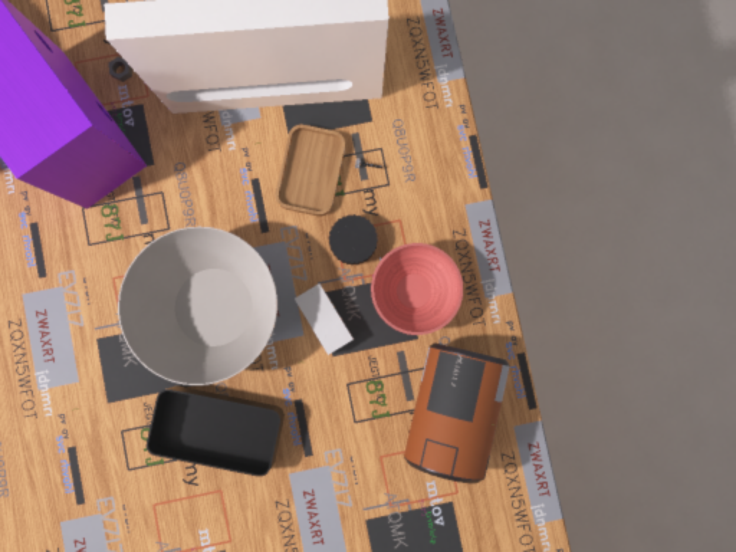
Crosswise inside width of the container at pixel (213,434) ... 57 millimeters
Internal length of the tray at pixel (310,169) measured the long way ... 77 millimeters
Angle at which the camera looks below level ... 86°
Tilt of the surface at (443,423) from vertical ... 67°
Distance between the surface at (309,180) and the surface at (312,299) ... 119 millimeters
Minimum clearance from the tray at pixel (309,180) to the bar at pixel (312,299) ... 67 millimeters
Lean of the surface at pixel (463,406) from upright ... 88°
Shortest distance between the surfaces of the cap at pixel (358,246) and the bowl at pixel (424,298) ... 15 millimeters
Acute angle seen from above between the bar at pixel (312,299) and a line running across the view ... 59°
